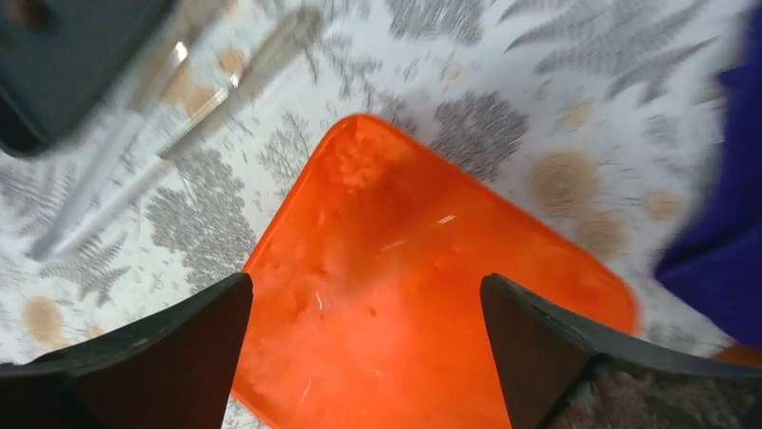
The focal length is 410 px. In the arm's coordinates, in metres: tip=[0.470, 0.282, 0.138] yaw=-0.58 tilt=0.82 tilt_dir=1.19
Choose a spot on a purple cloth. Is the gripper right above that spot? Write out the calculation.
Purple cloth: pixel (711, 267)
Where the gripper would land: (394, 257)
Error right in the image ≈ 0.170 m
Error up in the image ≈ -0.007 m
Image right, in the arm's axes = (cos(yaw), sin(yaw)) = (cos(-0.58), sin(-0.58)) = (0.836, -0.548)
Image up, in the arm's axes = (-sin(yaw), cos(yaw)) = (0.548, 0.836)
Move = error right × image right + error up × image up = 0.170 × (0.836, -0.548) + (-0.007) × (0.548, 0.836) = (0.138, -0.099) m
Target = tip + move = (0.470, 0.282) + (0.138, -0.099) = (0.608, 0.183) m
Length of the move = √(0.138² + (-0.099)²) = 0.170 m
Lined up (within 0.02 m)? 0.170 ≥ 0.02, so no
